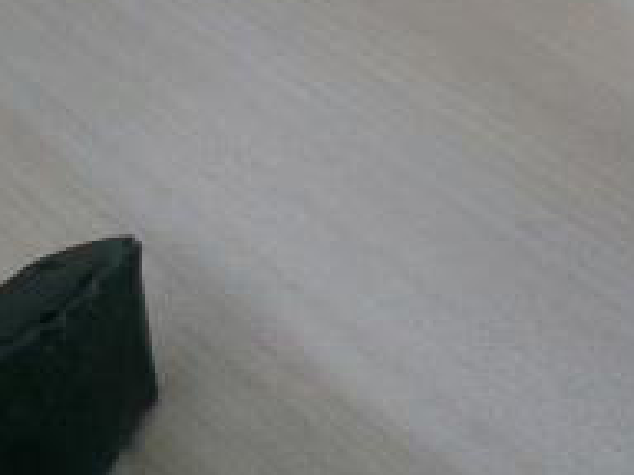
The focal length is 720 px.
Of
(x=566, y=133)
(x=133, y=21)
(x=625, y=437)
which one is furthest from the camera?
(x=133, y=21)

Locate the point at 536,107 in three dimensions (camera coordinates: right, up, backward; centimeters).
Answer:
(3.6, 2.1, -11.4)

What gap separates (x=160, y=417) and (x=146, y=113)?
50 millimetres

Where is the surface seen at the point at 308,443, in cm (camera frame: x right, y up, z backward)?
(-0.1, -2.7, -9.7)

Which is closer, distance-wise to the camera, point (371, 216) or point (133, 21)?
point (371, 216)

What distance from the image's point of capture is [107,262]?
0.250 ft

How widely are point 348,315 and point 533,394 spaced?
28mm

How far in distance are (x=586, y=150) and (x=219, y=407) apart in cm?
6.7

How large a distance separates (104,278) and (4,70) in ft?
0.237

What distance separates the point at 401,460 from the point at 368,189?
0.133 ft

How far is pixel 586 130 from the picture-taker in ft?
0.364

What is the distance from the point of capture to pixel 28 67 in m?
0.130

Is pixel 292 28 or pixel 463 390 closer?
pixel 463 390

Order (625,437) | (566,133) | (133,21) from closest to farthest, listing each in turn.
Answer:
(625,437), (566,133), (133,21)

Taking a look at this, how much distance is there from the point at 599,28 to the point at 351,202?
55 mm

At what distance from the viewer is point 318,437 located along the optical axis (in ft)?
0.318

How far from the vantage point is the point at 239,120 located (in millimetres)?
120

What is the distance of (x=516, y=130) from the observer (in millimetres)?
113

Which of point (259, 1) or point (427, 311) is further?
point (259, 1)

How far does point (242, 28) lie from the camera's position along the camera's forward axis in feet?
0.421

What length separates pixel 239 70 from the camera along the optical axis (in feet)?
0.408

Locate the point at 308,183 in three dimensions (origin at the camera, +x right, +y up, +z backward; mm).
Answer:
(-1, 9, -113)

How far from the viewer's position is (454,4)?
4.92 inches
